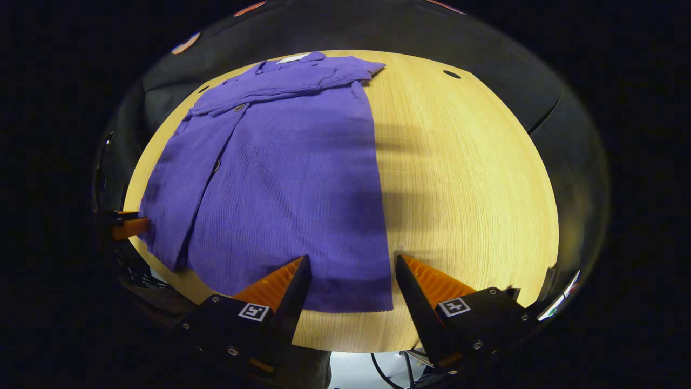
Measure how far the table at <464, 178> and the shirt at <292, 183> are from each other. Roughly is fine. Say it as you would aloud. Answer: one hundred ninety millimetres
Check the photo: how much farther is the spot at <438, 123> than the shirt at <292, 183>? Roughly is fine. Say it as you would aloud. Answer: thirty-five millimetres
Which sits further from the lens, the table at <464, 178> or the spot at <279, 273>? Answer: the table at <464, 178>
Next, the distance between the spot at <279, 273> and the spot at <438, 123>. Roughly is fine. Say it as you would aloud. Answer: two hundred seventy-four millimetres
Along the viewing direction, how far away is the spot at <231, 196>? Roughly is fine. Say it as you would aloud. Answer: one hundred sixty millimetres
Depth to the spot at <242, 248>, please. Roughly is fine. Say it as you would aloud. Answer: one hundred forty-three millimetres
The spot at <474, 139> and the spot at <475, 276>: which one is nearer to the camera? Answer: the spot at <475, 276>
